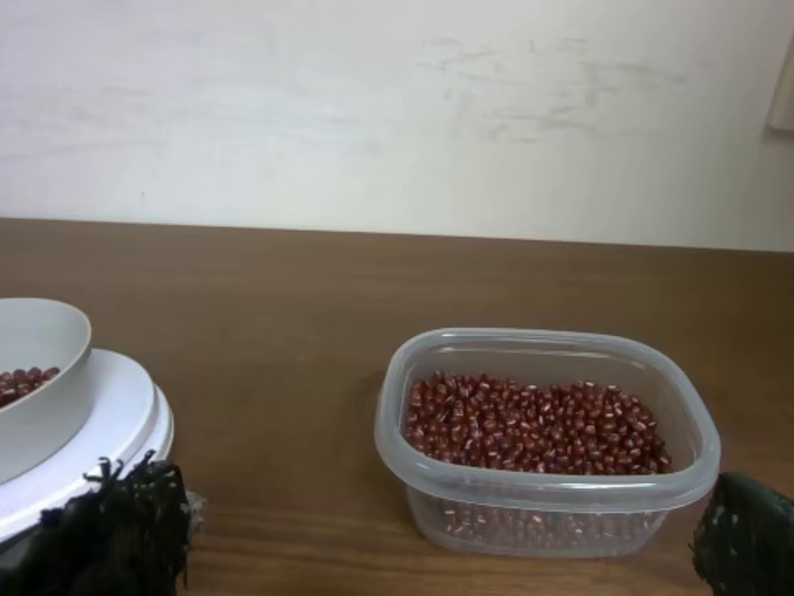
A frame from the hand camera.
> What is the current distance between the fingertips and the container near x=495, y=512? Measure in m. Number only.
0.160
> What is the current distance between the fingertips and the glossy white bowl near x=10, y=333? Measure in m. Number only.
0.327
